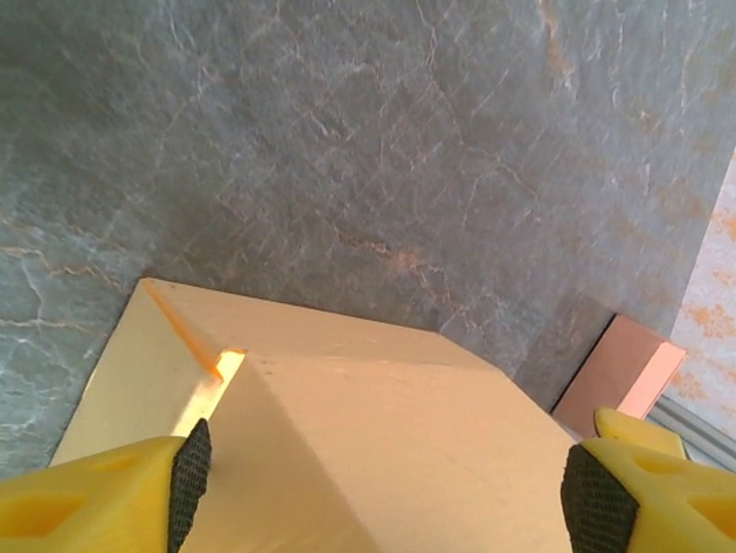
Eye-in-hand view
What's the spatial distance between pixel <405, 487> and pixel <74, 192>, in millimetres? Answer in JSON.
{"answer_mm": 96}

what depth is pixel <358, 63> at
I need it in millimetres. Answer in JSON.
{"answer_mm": 150}

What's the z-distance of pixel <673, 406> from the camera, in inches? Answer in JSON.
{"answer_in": 28.8}

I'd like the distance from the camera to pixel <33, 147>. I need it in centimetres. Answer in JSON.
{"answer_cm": 10.8}

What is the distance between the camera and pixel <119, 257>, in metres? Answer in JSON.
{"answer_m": 0.133}

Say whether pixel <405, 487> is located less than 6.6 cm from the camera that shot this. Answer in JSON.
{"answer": false}

